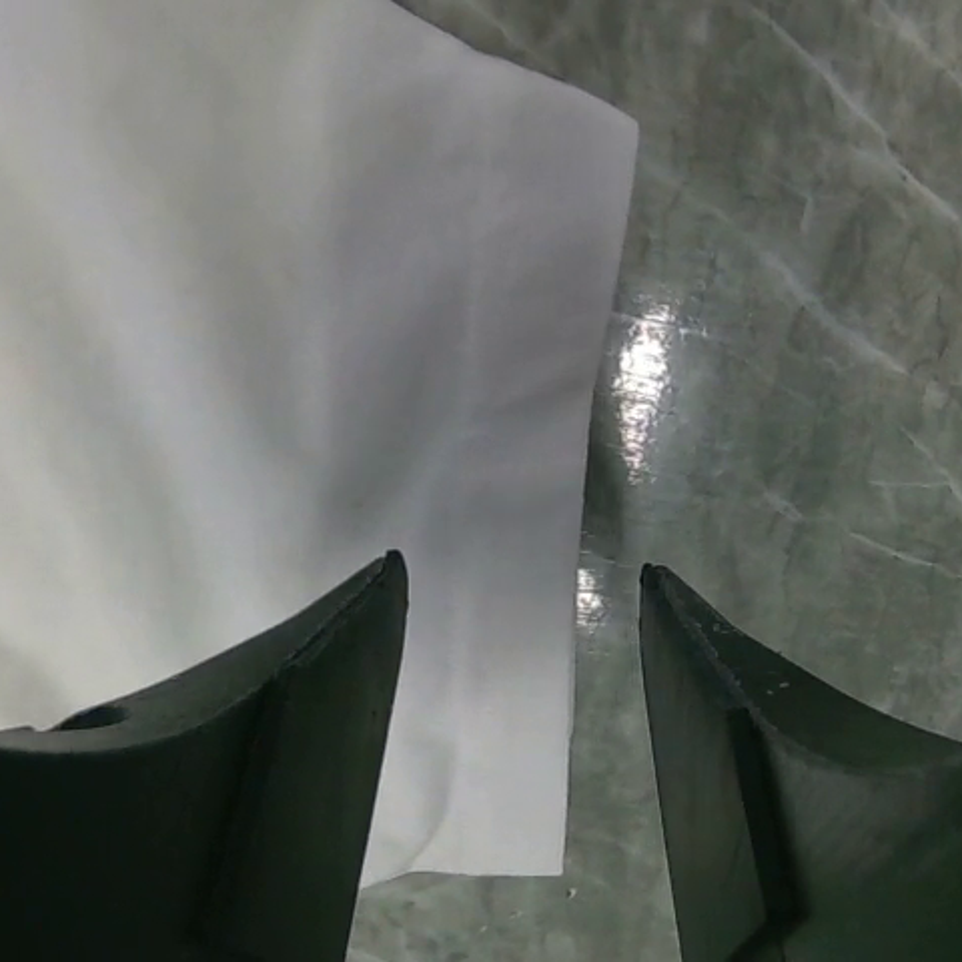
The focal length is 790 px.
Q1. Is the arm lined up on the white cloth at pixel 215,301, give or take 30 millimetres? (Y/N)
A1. N

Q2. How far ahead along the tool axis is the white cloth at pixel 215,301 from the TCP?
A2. Still 0.035 metres.

